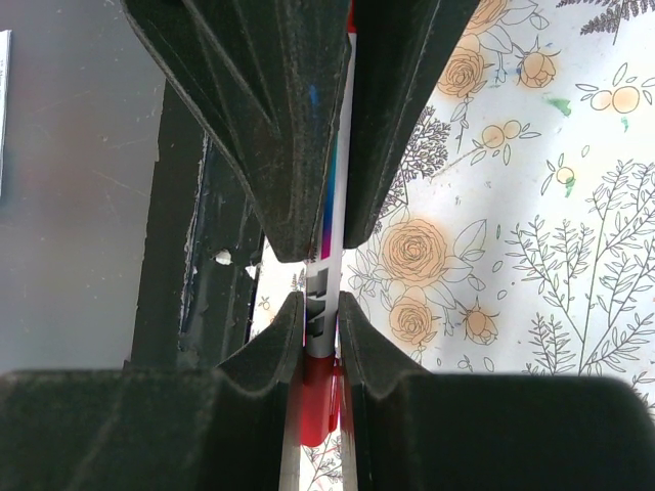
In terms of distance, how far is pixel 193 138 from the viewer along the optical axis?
0.32m

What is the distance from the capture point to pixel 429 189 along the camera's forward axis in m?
0.24

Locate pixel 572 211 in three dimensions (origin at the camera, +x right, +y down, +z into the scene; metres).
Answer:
(0.125, -0.020, 0.203)

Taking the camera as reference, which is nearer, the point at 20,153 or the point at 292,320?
the point at 292,320

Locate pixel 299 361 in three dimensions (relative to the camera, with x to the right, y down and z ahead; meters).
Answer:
(-0.006, 0.025, 0.092)

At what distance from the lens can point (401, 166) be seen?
0.24 metres

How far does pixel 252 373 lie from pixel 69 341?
41.4 centimetres

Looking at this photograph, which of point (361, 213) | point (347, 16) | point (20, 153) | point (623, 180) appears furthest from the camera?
point (20, 153)

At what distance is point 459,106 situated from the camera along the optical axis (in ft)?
0.75

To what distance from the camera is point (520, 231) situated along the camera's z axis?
214 millimetres

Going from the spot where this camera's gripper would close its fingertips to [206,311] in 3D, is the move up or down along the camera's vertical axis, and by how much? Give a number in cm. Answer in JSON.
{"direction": "down", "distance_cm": 2.9}

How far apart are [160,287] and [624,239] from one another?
1.060 feet

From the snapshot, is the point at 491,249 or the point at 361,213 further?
the point at 491,249

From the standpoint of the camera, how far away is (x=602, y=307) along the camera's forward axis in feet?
0.65

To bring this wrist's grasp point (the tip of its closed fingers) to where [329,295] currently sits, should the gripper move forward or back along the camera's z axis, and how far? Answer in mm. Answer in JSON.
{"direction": "back", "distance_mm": 30}

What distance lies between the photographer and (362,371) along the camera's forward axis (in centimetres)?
7.8

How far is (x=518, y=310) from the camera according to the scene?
21.5 cm

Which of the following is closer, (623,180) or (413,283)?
(623,180)

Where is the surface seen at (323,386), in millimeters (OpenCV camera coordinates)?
(-1, 44, 131)

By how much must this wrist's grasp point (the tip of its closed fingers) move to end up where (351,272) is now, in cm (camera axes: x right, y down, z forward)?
(1.7, -0.5, 11.0)

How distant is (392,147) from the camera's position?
0.320ft

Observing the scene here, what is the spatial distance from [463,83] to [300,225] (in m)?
0.17

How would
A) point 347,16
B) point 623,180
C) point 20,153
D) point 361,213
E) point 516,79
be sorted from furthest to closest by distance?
point 20,153
point 516,79
point 623,180
point 361,213
point 347,16

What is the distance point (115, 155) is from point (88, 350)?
0.19 m

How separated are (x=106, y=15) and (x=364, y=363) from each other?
17.03 inches

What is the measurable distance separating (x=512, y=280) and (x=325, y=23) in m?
0.19

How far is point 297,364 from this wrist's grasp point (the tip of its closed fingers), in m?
0.06
